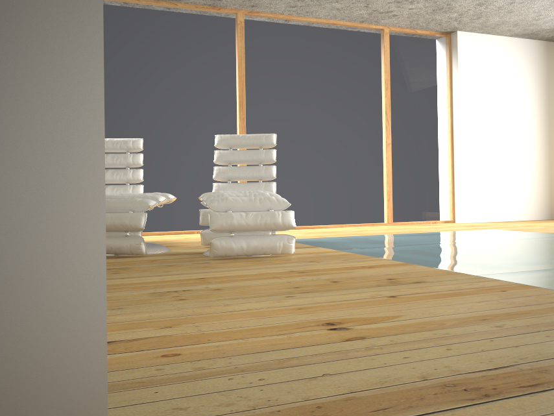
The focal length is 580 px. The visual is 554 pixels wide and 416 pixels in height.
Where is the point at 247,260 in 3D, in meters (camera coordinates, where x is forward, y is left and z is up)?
(3.60, 0.18, -0.33)

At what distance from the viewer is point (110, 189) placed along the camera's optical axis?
5.28 meters

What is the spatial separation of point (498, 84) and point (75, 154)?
7776mm

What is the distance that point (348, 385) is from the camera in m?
1.25

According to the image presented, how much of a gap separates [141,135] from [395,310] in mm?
4454

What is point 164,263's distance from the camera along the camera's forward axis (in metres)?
3.55

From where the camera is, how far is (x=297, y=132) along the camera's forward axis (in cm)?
658

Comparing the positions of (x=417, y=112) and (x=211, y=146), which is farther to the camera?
(x=417, y=112)

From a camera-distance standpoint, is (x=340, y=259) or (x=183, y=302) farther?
(x=340, y=259)

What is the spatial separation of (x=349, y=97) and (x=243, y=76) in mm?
1343

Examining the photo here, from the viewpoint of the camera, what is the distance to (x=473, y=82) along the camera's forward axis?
7315 millimetres

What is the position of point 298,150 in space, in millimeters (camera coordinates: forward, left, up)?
(6588, -250, 657)

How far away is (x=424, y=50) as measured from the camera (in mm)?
7209

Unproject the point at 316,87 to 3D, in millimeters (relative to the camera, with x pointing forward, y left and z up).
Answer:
(6658, -466, 1401)

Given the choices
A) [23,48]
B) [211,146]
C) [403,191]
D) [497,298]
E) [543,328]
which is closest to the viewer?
[23,48]

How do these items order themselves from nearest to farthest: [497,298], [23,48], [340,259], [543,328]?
[23,48] → [543,328] → [497,298] → [340,259]

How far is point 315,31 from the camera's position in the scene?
664cm

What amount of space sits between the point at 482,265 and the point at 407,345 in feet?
5.82

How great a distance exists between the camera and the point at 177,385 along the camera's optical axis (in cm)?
127

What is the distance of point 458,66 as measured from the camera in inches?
284

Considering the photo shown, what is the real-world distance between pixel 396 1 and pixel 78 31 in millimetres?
6092

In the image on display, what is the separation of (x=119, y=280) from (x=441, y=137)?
5458 mm

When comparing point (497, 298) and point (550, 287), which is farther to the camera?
point (550, 287)
